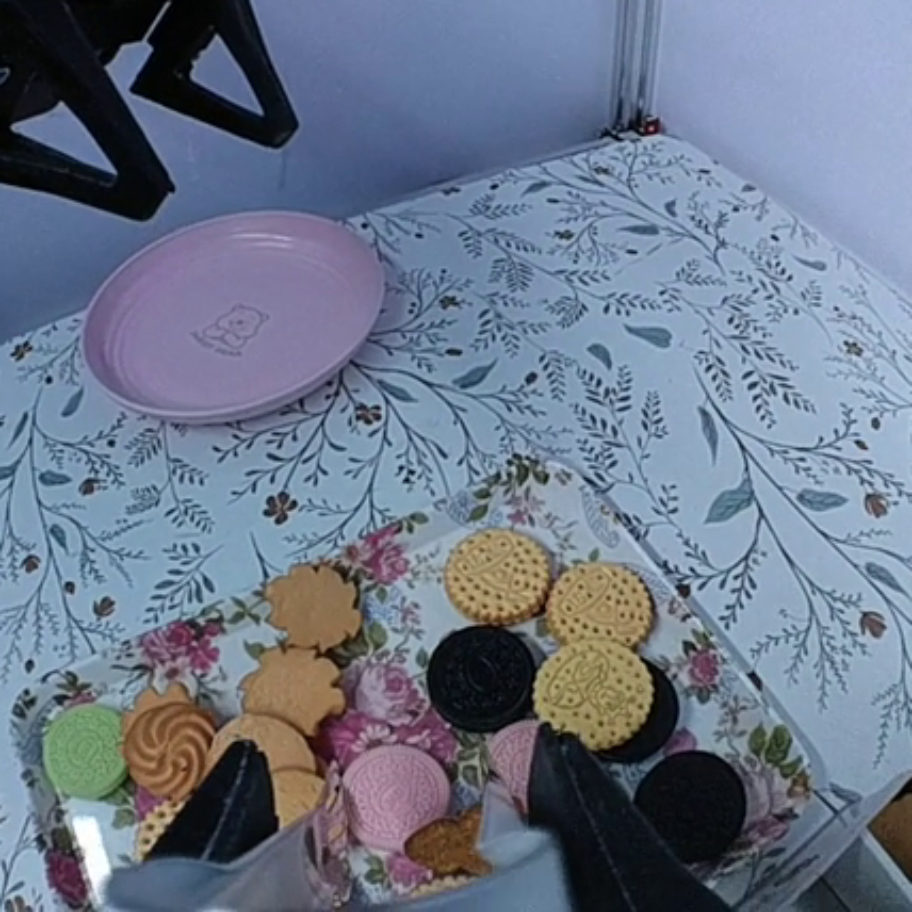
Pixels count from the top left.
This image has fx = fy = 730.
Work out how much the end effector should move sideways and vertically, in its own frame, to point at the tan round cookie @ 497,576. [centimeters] Move 4.6 cm right and 11.9 cm down.
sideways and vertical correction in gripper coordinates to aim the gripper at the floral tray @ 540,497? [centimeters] You'd move 7.3 cm right and 10.9 cm down.
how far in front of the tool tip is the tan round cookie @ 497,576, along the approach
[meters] I'd say 0.189 m.
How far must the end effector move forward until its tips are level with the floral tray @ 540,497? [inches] The floral tray @ 540,497: 9.4 in.
